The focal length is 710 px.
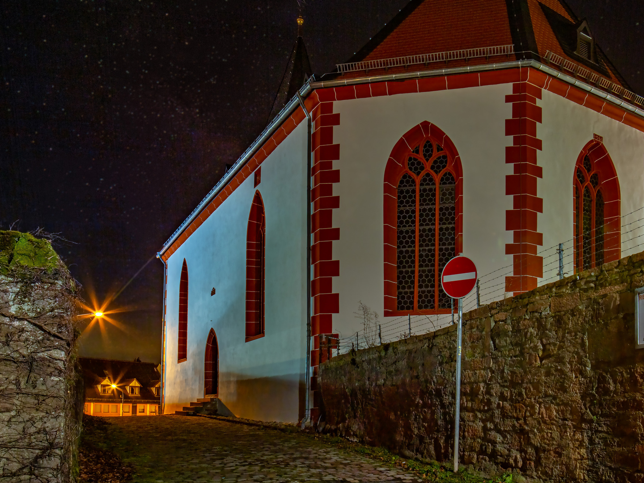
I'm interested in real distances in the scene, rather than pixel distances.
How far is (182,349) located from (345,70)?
15827 mm

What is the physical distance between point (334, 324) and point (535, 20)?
7.96 meters

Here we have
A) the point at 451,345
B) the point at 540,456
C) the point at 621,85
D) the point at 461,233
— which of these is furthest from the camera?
the point at 621,85

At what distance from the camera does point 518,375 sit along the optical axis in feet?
24.1

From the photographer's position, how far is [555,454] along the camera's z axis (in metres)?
6.59

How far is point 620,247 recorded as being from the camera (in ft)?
50.8

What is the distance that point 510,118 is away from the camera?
552 inches

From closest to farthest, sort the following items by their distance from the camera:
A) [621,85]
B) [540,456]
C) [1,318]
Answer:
1. [1,318]
2. [540,456]
3. [621,85]

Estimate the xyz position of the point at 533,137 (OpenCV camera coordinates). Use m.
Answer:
(4.16, -2.04, 13.95)

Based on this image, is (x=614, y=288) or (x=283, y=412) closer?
(x=614, y=288)

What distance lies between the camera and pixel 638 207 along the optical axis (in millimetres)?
15936

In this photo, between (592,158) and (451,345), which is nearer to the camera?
(451,345)

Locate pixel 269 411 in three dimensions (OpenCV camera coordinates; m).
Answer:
(-1.27, 4.10, 17.10)

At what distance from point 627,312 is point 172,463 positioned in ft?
19.5

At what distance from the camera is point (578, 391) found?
644 cm

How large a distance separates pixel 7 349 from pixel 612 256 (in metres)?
13.2

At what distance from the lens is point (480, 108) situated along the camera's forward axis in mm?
14223

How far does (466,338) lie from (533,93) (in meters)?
7.43

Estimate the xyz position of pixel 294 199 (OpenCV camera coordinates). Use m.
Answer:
(-0.63, -0.99, 16.55)

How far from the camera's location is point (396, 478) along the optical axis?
26.6 ft

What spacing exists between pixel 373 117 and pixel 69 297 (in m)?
9.91

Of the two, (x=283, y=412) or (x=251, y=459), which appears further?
(x=283, y=412)

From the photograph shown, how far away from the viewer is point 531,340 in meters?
7.18
